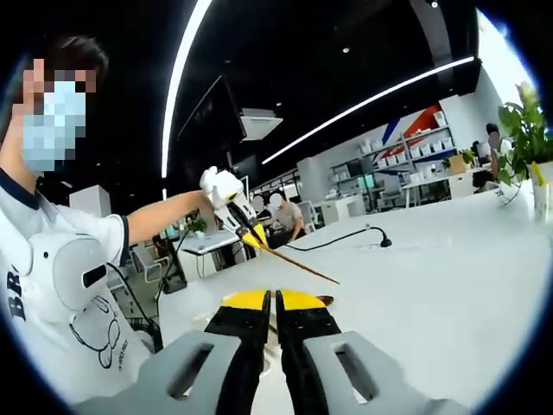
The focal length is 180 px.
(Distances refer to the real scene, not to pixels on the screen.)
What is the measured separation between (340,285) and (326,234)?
0.545 metres

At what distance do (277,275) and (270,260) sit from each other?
177 millimetres

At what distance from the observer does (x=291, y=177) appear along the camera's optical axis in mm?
6028

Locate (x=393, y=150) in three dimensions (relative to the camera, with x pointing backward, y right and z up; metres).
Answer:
(-3.888, 3.140, 1.497)

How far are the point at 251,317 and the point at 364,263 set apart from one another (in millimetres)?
430

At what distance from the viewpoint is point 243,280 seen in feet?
1.755

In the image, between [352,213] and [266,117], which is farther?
[352,213]

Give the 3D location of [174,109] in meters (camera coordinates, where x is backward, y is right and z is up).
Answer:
(-1.950, -1.358, 1.325)

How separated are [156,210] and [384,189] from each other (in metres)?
4.954

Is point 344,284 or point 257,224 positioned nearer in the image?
point 344,284

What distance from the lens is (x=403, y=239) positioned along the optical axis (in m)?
0.455

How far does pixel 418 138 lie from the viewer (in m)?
3.245

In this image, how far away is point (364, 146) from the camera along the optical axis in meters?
4.511

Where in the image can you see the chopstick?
(298,264)

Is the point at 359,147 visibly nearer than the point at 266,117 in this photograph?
No

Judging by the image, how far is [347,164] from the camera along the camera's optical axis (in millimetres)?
3766

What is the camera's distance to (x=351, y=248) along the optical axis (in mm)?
562

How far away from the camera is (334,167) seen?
516.5cm
